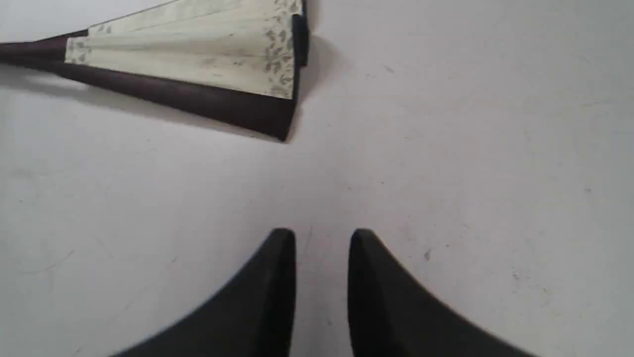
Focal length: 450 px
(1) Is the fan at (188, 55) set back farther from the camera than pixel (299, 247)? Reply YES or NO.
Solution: YES
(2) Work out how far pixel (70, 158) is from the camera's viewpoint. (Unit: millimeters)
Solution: 357 mm
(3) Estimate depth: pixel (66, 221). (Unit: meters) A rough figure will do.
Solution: 0.34 m
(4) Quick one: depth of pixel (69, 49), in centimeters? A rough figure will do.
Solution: 37 cm
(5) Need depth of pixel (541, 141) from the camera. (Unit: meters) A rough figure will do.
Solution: 0.28 m
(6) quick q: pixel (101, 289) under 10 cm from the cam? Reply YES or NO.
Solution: NO
